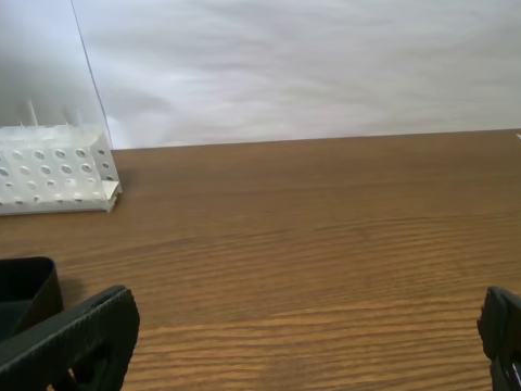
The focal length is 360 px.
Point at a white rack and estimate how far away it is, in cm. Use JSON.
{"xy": [38, 168], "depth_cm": 40.0}
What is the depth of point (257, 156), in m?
0.580
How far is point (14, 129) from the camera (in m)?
0.419
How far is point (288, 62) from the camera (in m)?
0.568
